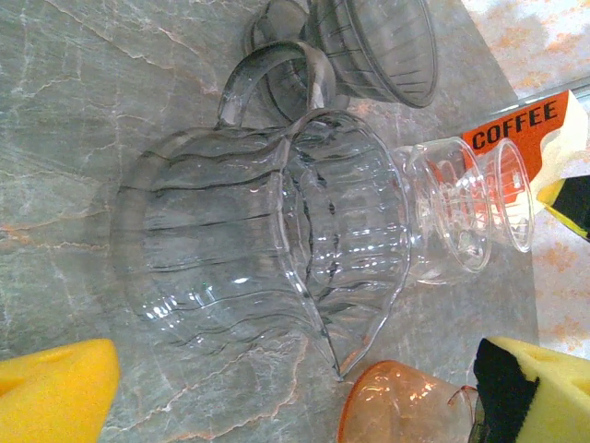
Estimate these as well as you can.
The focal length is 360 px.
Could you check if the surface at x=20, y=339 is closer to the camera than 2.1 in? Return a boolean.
False

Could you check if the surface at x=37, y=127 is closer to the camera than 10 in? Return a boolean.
True

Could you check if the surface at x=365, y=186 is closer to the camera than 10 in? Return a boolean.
True

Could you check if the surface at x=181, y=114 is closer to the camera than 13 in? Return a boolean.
True

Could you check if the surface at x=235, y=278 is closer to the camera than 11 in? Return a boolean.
True

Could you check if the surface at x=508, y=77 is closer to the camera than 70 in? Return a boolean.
True

